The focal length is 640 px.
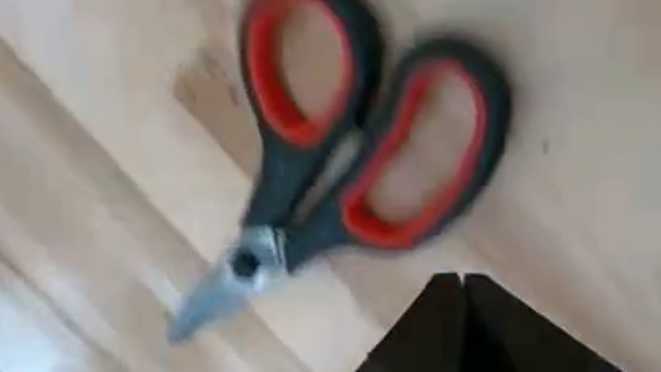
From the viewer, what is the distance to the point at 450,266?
0.161m

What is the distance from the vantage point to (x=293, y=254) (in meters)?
0.190

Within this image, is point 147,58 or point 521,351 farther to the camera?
point 147,58

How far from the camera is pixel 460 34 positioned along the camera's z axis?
0.435 ft

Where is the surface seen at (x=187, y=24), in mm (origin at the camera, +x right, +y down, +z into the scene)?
(-37, -42, 173)

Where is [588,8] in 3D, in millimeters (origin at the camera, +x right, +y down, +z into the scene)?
(49, -34, 117)

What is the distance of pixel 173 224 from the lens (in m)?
0.217

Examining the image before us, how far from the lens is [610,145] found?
0.126 metres

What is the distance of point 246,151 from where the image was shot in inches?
7.24

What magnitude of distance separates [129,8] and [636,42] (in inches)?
5.17

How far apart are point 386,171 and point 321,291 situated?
0.171 ft

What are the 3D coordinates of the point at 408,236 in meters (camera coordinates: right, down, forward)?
(0.020, 0.012, 0.158)

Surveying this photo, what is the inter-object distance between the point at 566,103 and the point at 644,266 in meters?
0.040

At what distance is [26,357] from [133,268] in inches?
5.56

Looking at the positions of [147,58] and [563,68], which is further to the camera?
[147,58]

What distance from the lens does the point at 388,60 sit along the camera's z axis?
145mm

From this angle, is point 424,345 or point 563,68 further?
point 563,68

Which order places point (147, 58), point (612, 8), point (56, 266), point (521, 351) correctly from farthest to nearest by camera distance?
point (56, 266) > point (147, 58) > point (612, 8) > point (521, 351)

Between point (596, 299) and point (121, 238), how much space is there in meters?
0.165

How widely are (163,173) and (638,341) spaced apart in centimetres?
14.5

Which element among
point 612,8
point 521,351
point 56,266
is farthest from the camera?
point 56,266

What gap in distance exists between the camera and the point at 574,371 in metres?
0.067

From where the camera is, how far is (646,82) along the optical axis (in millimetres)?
117
